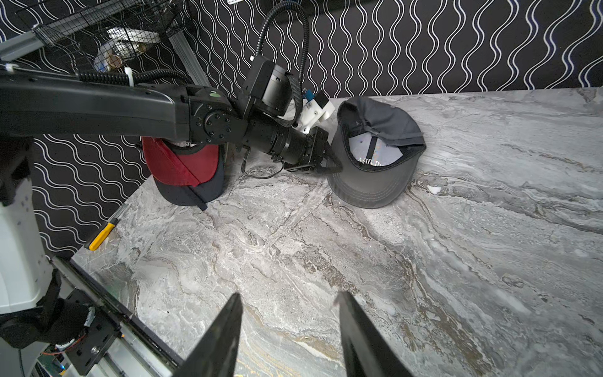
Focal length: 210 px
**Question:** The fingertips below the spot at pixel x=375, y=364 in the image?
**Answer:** Nope.

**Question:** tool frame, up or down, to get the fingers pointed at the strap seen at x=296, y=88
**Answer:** Up.

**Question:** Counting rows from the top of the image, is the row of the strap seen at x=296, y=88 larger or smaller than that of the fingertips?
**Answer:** Smaller.

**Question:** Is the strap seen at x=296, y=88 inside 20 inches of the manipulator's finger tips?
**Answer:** Yep.

